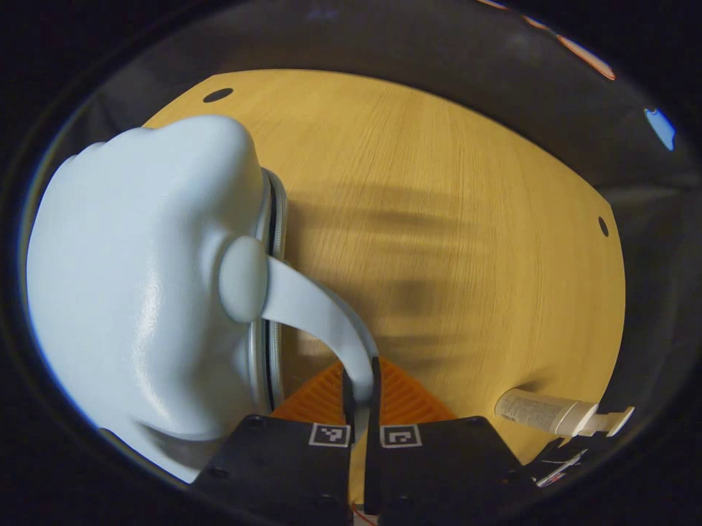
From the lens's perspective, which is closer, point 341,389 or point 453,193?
point 341,389

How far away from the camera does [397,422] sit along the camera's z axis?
0.074 metres

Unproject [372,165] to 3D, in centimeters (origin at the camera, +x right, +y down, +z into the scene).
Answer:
(2.1, -11.8, 22.9)

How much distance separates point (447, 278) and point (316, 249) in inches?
5.00

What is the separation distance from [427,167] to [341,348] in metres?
0.236

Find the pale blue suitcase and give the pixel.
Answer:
(141, 292)

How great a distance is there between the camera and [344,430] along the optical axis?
0.200 ft

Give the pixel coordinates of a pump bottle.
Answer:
(557, 415)

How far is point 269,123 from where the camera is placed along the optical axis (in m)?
0.228

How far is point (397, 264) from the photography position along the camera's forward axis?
0.207m

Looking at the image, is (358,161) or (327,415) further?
(358,161)

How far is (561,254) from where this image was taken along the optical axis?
0.805 feet

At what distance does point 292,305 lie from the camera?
105mm

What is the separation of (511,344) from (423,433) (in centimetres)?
21.7

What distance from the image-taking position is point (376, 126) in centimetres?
24.7

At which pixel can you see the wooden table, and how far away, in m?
[455, 218], 0.227 m

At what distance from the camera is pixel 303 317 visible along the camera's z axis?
0.106 meters

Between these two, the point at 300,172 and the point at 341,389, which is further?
the point at 300,172

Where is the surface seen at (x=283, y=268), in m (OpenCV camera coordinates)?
(-0.032, 0.003, 0.106)

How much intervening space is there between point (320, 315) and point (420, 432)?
0.241ft
